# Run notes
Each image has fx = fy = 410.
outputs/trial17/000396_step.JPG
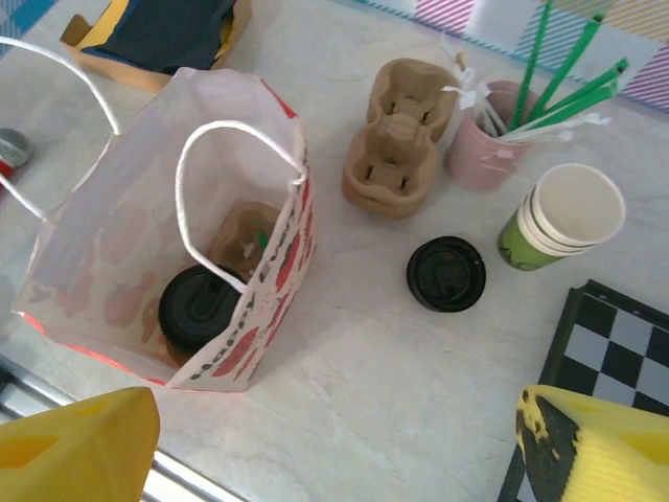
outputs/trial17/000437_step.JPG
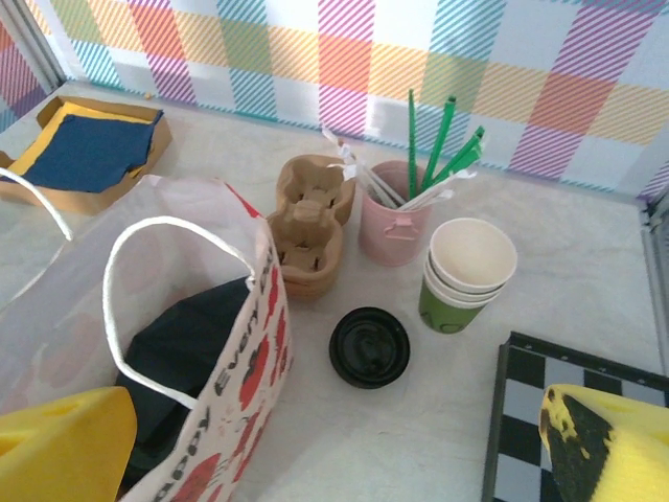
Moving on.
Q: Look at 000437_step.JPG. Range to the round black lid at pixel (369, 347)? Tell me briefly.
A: I'd estimate 18.9 inches.
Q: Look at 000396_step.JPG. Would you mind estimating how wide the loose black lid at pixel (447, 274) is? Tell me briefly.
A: 3.7 inches, roughly.
